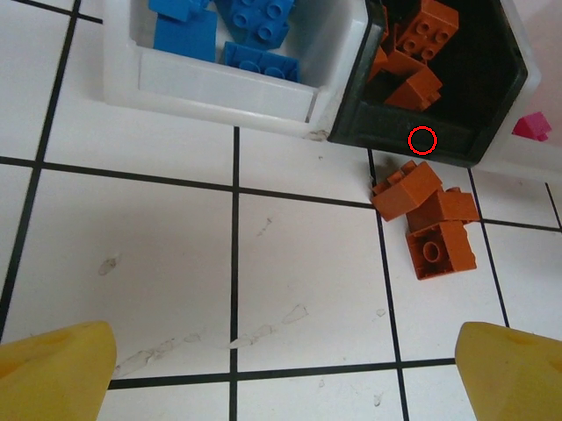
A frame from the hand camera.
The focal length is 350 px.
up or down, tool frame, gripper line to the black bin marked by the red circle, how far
up: 1.4 cm
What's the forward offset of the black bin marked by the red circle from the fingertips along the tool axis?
roughly 15.4 cm
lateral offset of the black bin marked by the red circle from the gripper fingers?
right: 9.0 cm
